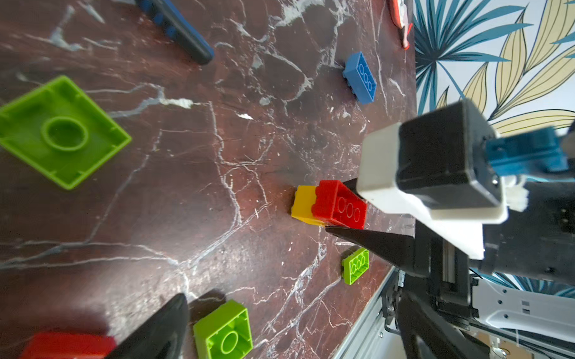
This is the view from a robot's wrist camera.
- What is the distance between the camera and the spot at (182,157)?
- 147 mm
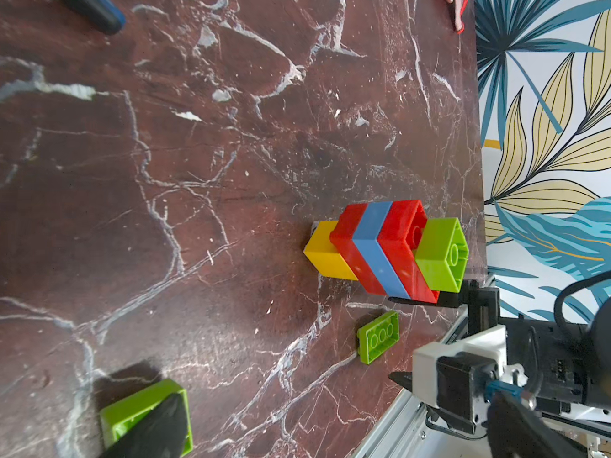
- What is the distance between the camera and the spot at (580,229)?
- 568 mm
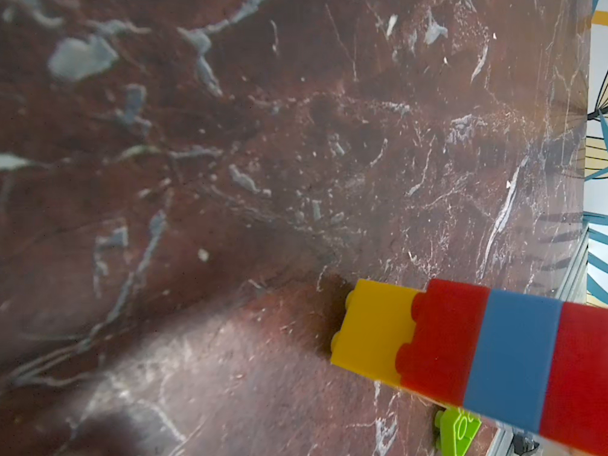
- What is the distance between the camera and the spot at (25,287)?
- 90 mm
